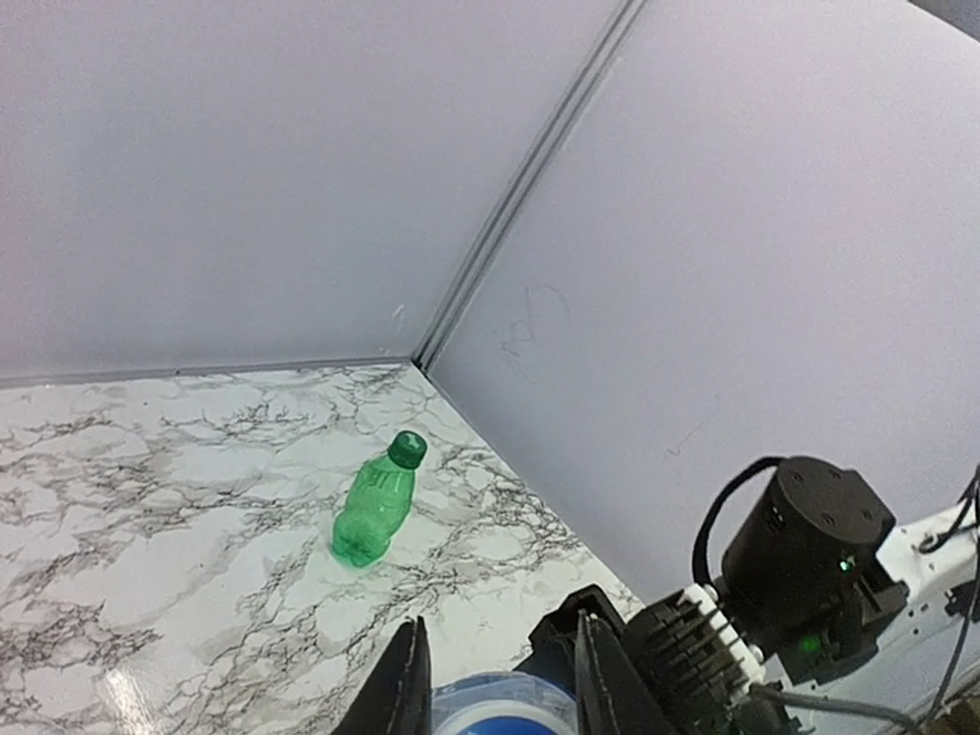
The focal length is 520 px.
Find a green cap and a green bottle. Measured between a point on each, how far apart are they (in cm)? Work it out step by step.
Green cap: pixel (406, 450), depth ≈ 43.8 cm
Green bottle: pixel (378, 498), depth ≈ 44.4 cm
Gap across the image ≈ 5.2 cm
Depth gap = 44.4 - 43.8 = 0.6 cm
Distance = sqrt(gap across the image^2 + depth gap^2) = sqrt(5.2^2 + 0.6^2) = 5.2 cm
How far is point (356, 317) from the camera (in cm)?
77.7
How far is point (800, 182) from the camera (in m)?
0.57
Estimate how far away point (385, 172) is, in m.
0.63
